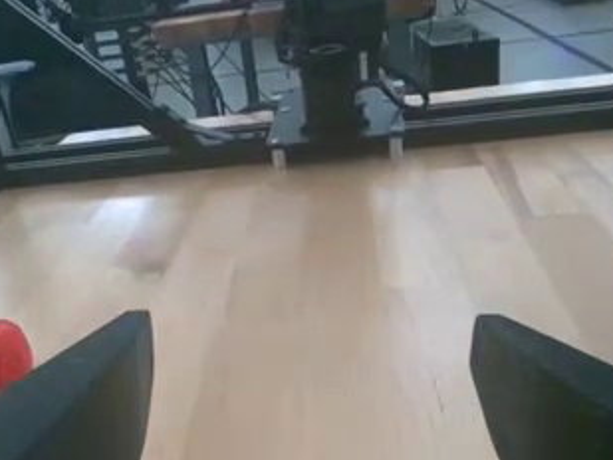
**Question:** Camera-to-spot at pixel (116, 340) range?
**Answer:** It's about 0.086 m away.

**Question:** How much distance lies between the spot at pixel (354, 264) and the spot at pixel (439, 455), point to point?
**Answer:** 0.171 m or so.

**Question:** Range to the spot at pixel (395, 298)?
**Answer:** Approximately 0.378 m.

